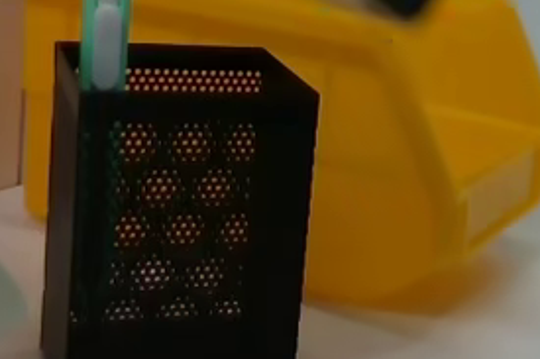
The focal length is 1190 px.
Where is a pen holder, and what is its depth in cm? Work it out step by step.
Position in the image: (177, 169)
Endpoints: (47, 240), (302, 253)
Size in pixels = sqrt((302 - 47)**2 + (253 - 240)**2) = 255 px
Actual size ~ 8.2 cm
Depth = focal length * actual size / size in pixels = 1190 * 8.2 / 255 = 38.3 cm
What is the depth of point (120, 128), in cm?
34.5
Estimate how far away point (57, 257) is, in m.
0.376
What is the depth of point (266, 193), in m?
0.366
